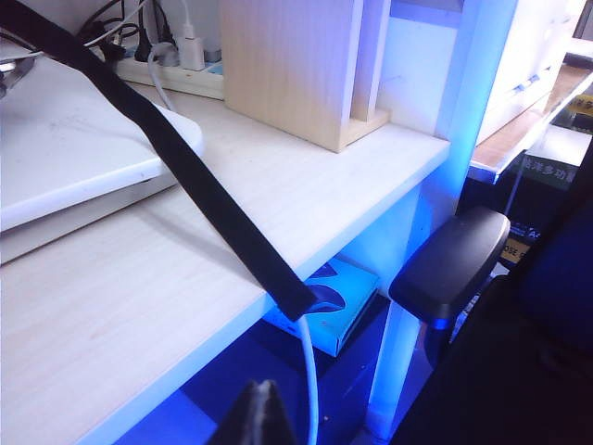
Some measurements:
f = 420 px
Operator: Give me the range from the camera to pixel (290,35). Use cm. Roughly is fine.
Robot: The depth is 49 cm.
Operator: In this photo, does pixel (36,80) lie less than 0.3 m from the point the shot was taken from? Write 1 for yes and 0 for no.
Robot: 0
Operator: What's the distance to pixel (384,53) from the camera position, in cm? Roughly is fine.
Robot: Estimated at 55 cm.
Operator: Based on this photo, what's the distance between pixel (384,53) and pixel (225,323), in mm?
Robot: 421 mm
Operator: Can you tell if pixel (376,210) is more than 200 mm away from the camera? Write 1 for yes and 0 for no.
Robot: 1
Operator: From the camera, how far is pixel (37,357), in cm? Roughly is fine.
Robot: Around 26 cm.
